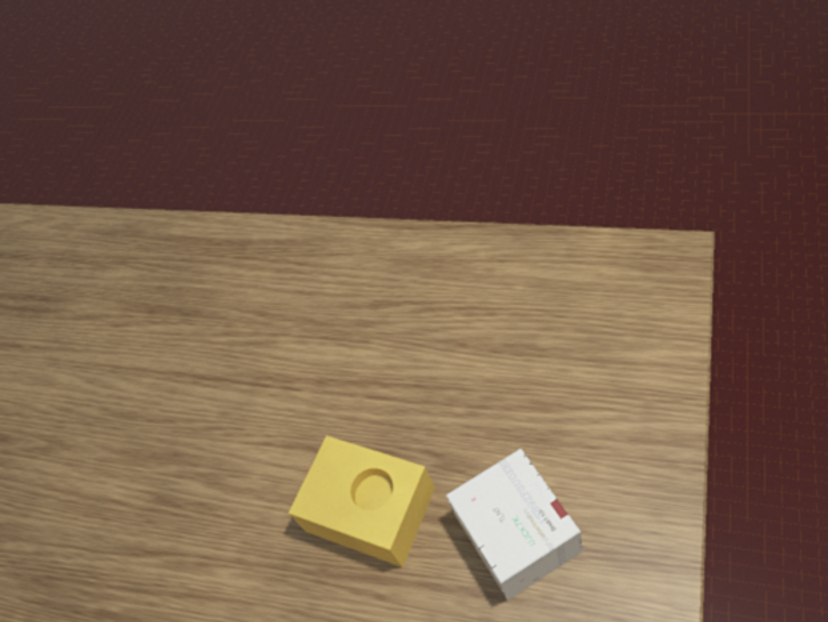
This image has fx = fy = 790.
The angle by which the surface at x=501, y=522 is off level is 0°.
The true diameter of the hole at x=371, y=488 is 1.1 inches.
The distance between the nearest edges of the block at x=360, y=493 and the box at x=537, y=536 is 0.8 inches.
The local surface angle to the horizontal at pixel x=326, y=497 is 0°.
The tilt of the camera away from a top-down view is 36°.
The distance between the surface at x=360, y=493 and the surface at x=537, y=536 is 4.9 inches.
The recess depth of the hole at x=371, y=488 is 0.5 inches.
